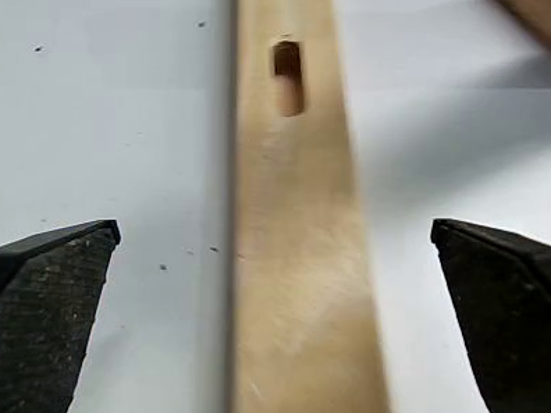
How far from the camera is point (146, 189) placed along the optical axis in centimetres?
13.9

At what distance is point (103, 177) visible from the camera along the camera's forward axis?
0.463ft

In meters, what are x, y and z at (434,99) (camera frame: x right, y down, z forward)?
(0.060, -0.040, 0.160)

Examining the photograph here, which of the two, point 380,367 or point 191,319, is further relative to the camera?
point 191,319

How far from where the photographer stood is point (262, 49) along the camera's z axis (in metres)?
0.144

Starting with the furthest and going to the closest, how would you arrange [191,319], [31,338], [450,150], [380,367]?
[450,150] → [191,319] → [380,367] → [31,338]

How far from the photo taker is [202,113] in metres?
0.155

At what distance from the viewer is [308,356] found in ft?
0.321

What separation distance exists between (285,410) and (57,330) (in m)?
0.051

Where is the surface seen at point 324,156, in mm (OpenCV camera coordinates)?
(14, -15, 123)

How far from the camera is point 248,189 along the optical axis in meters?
0.119

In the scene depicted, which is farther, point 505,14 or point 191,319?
point 505,14

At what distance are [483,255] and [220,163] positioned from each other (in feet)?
0.298

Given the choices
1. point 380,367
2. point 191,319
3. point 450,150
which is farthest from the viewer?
point 450,150

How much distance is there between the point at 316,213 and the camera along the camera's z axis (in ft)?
0.375

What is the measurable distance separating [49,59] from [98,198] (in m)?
0.069

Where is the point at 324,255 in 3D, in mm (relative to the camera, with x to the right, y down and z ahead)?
(13, 13, 109)

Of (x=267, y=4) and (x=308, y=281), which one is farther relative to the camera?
(x=267, y=4)

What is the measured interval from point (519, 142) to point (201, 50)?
12.4 centimetres

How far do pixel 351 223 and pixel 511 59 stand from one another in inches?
4.40

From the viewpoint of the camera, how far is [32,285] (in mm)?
66

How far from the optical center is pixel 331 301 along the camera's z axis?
0.104m

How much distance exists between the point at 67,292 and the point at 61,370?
14mm
